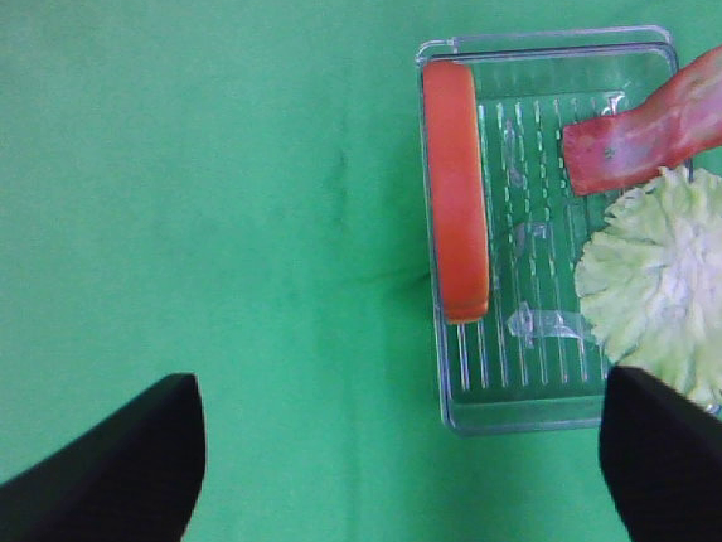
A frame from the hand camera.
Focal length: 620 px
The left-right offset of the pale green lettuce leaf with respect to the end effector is 14.5 centimeters to the right.
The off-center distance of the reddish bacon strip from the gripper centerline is 14.0 centimeters to the right.
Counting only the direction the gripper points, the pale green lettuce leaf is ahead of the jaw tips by 18.2 centimeters.
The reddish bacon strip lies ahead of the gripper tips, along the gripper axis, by 22.1 centimeters.
